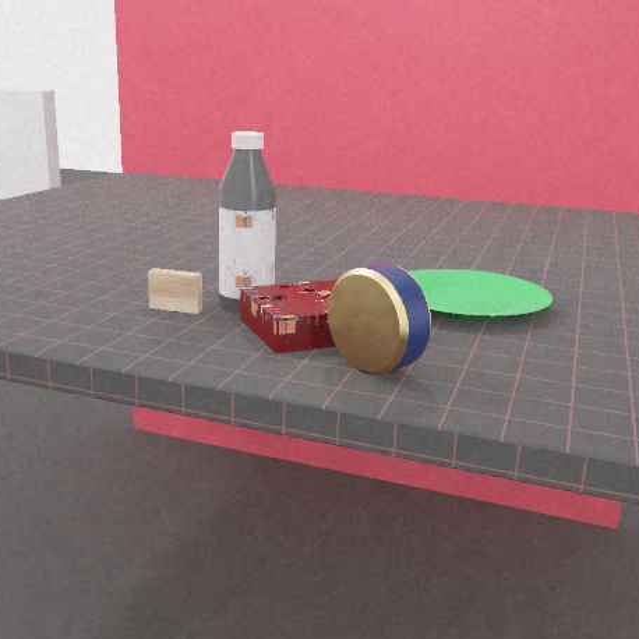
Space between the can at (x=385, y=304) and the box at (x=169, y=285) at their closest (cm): 16.0 centimeters
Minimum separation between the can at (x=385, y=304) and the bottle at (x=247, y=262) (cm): 12.6 centimeters
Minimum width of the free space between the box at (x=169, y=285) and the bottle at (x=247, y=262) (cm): 2.0 centimeters
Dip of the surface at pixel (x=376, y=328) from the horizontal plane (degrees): 90 degrees
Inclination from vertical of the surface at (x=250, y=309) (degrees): 1 degree
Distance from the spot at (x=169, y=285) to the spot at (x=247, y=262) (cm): 7.9 centimeters
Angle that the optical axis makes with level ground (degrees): 18 degrees
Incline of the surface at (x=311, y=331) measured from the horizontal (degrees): 90 degrees
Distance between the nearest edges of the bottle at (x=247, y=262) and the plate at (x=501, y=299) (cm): 11.3 centimeters
